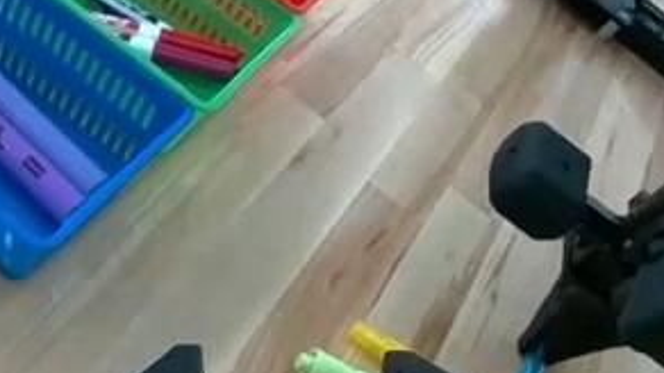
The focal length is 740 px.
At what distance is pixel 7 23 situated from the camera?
35.5 cm

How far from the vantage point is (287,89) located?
0.480m

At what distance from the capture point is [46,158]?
33.9cm

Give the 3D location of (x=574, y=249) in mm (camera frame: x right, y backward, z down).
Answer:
(127, -409, 34)

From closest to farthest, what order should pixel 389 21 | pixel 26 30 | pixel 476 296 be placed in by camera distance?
pixel 26 30, pixel 476 296, pixel 389 21

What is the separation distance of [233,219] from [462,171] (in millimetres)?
192

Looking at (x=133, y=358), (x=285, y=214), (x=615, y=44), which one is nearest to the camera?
(x=133, y=358)

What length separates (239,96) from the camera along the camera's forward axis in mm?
455

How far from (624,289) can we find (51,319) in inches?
11.02

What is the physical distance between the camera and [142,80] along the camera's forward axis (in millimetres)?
345

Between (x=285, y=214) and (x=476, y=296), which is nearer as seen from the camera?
(x=285, y=214)

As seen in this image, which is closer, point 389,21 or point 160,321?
point 160,321

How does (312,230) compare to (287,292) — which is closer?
(287,292)

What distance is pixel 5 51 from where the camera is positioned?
36.5cm

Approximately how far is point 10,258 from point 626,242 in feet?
0.974

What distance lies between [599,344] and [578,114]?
0.273 meters

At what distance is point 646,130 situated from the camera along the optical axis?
688 millimetres

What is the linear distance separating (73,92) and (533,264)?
0.310m

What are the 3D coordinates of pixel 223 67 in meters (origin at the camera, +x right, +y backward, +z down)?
(-0.061, -0.416, -0.066)

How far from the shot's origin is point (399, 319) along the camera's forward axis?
0.412m

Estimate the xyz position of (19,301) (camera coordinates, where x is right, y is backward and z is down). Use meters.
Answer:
(-0.137, -0.306, 0.050)

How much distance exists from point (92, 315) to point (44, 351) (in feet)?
0.093

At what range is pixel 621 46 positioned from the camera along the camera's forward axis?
0.763 m
